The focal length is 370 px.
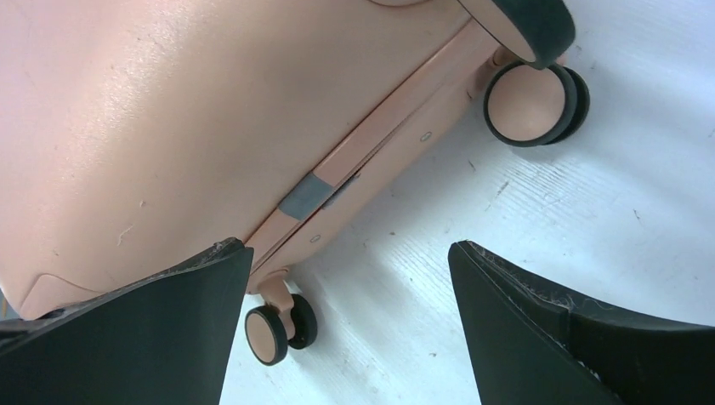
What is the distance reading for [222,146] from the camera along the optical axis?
0.532 ft

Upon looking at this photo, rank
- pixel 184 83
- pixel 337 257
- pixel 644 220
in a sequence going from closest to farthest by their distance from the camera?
pixel 184 83
pixel 644 220
pixel 337 257

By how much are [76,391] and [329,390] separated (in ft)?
1.095

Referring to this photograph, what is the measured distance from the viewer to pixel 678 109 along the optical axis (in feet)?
0.744

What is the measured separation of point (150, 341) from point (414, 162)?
10.43 inches

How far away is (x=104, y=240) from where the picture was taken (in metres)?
0.178

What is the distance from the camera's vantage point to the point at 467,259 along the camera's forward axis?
0.129 m

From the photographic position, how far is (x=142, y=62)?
0.148 meters

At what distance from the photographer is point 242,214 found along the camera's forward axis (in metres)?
0.191

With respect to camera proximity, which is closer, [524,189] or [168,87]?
[168,87]

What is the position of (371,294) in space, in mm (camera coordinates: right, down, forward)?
(13, 84, 335)

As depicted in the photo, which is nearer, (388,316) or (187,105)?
(187,105)

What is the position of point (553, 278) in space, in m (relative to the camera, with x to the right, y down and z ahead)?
(0.138, 0.054, 0.260)

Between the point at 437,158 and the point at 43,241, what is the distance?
26.2cm

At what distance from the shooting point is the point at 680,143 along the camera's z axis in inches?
8.90

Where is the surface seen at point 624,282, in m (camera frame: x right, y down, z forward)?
(0.174, 0.052, 0.239)

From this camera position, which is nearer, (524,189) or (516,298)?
(516,298)

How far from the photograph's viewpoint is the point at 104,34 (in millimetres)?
150

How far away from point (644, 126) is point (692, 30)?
0.200 ft

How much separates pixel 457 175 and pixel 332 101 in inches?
6.46

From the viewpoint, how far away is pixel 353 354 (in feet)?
1.125

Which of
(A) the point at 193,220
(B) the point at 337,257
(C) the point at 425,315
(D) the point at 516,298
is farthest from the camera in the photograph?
(B) the point at 337,257

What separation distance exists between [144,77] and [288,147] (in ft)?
0.213
